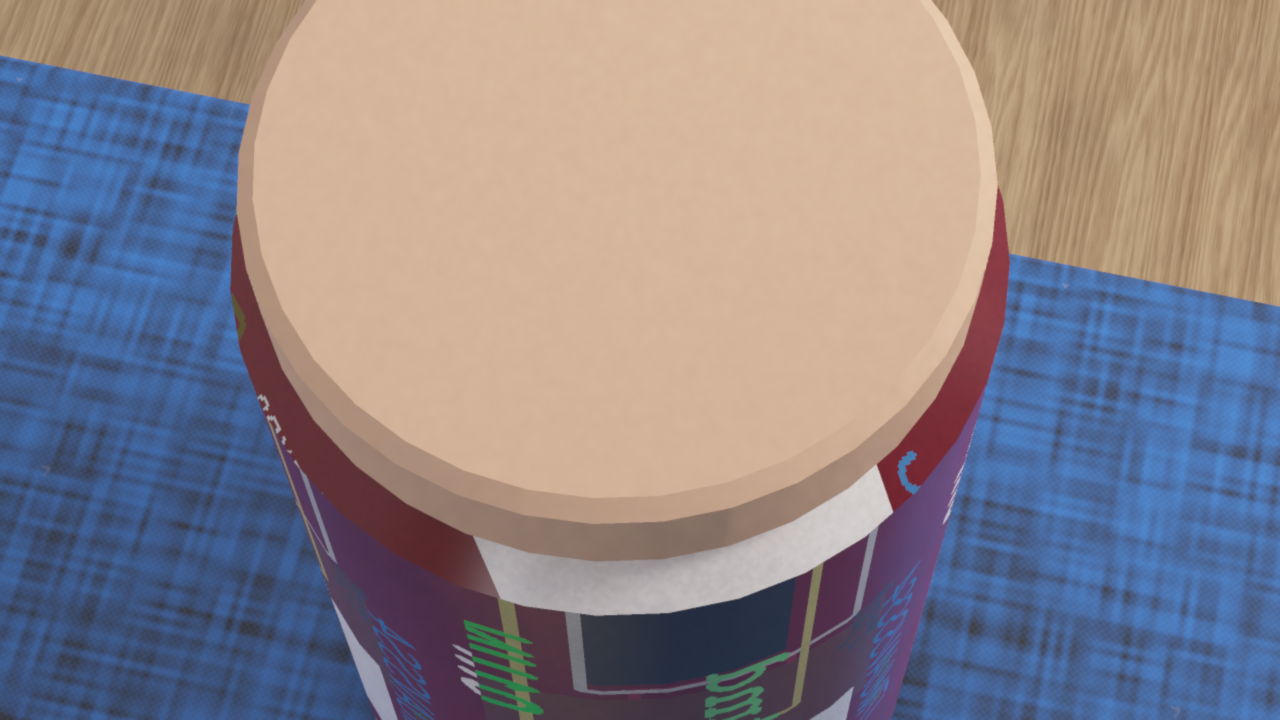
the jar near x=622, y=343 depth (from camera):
25.8 cm
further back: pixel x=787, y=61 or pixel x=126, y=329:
Pixel x=126, y=329
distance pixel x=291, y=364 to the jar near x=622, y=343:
3.4 cm
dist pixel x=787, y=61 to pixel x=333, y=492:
6.8 cm
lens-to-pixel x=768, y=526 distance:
26.2 cm
